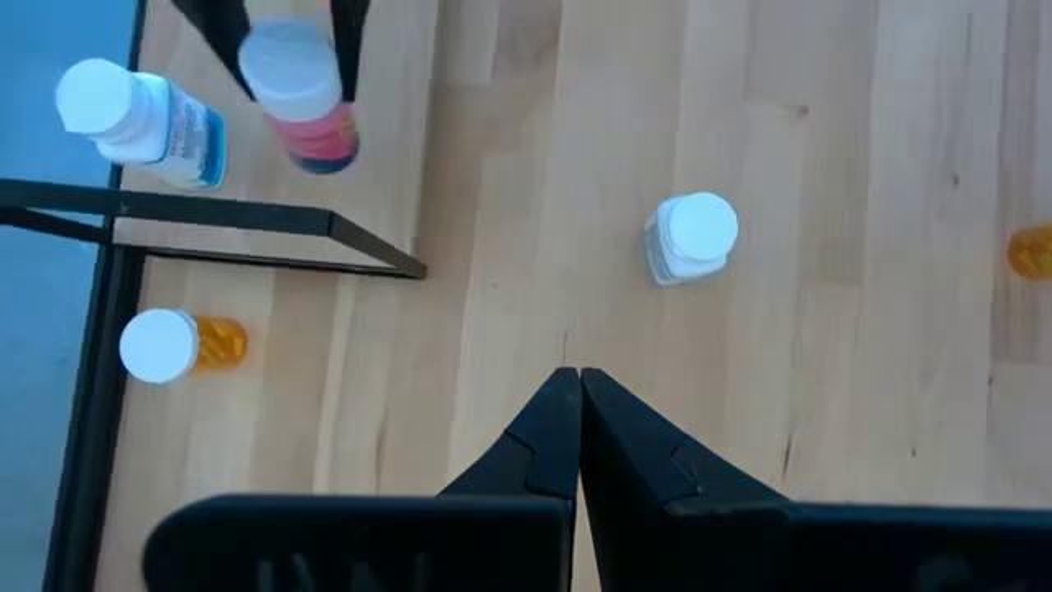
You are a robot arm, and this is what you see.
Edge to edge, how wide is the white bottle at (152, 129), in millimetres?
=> Around 49 millimetres.
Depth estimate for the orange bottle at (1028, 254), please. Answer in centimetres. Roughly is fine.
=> Around 37 centimetres.
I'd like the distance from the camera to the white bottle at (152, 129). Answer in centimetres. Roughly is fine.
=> Around 28 centimetres.
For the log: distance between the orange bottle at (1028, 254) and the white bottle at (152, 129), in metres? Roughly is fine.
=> Around 0.56 metres.
